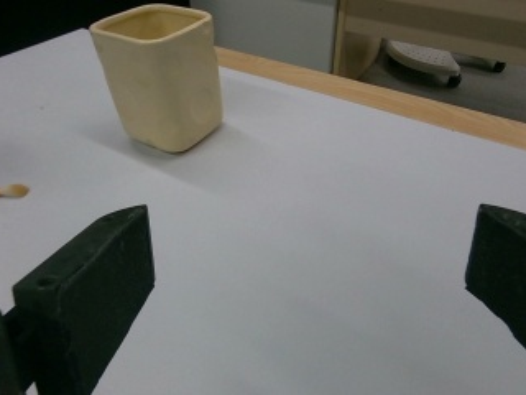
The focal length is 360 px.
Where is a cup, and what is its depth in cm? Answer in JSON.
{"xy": [158, 78], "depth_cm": 27.9}
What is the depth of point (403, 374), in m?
0.194
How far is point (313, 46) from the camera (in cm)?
146.4
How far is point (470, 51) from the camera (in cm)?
121.0
